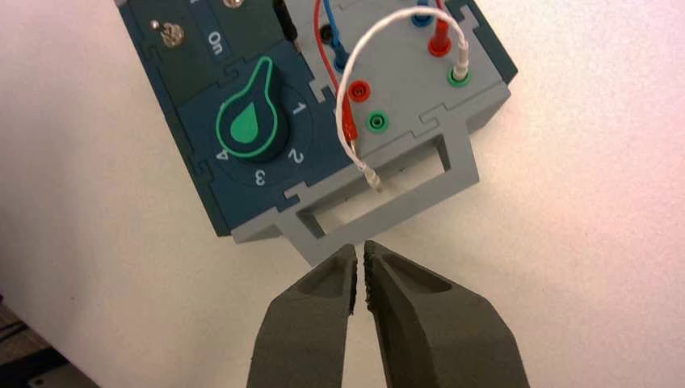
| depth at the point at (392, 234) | 298 mm |
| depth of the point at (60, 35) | 384 mm |
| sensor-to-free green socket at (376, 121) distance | 218 mm |
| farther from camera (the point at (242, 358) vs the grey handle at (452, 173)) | The point at (242, 358) |
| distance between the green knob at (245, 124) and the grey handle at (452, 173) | 130 mm |
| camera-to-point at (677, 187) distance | 257 mm |
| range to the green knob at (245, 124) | 213 mm |
